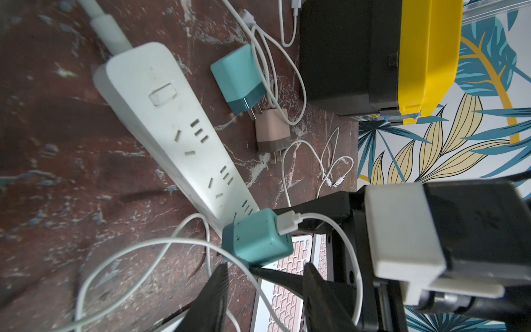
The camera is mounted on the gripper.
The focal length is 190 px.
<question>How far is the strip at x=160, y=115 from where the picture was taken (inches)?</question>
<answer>4.5 inches</answer>
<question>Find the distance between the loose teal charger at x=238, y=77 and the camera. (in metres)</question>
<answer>0.161 metres</answer>
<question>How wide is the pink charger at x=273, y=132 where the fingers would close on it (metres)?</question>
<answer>0.043 metres</answer>
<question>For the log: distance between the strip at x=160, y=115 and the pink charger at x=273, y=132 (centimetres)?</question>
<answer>11.8 centimetres</answer>
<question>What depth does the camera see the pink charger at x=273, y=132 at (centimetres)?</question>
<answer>20.6 centimetres</answer>
